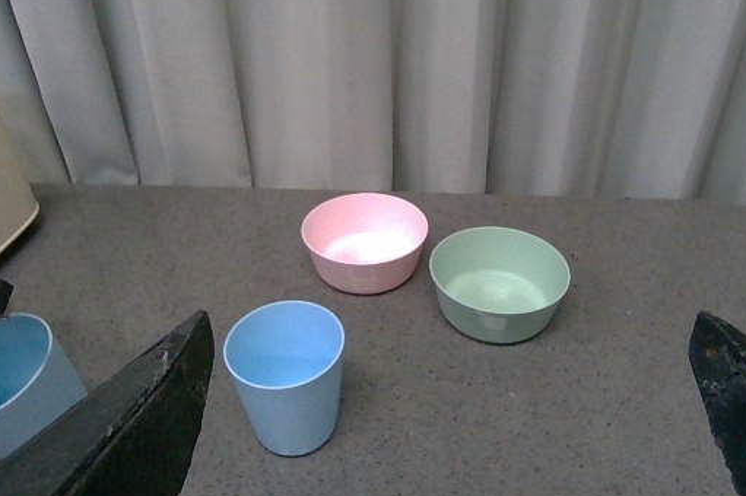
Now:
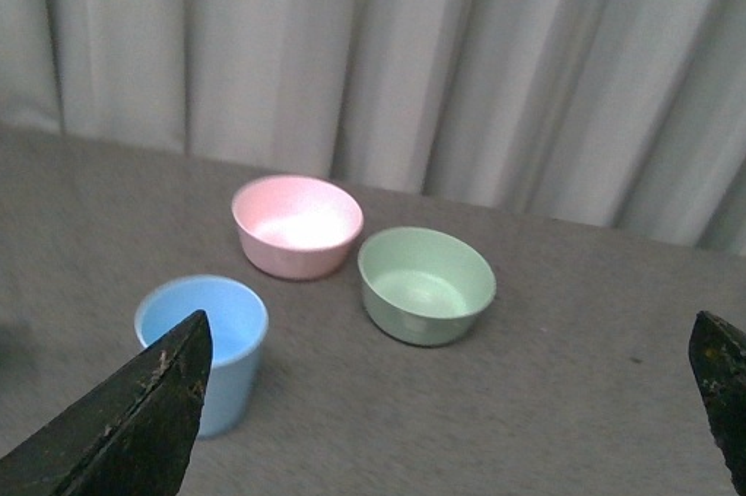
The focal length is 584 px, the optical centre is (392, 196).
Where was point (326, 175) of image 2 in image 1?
[388, 188]
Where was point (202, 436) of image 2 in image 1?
[297, 454]
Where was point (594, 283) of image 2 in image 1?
[679, 258]
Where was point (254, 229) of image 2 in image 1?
[325, 250]
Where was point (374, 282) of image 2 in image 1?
[447, 286]
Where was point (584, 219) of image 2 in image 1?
[659, 194]
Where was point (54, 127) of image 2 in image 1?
[133, 181]
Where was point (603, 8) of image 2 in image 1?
out of view
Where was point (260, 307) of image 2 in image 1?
[337, 324]
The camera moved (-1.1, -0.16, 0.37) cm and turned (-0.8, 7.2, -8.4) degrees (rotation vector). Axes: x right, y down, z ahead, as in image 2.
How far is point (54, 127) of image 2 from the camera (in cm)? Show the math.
Match in image 1: (133, 181)
Lens distortion: small
Corrected for the turn = (133, 181) rotated by (0.8, -7.2, 8.4) degrees = (46, 126)
Shift in x = 46 - 54 = -8 px, too small to triangulate
Estimated depth ~ 66.9 cm
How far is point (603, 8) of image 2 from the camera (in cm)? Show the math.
Match in image 1: out of view, so can't triangulate
Estimated depth ~ 63.2 cm
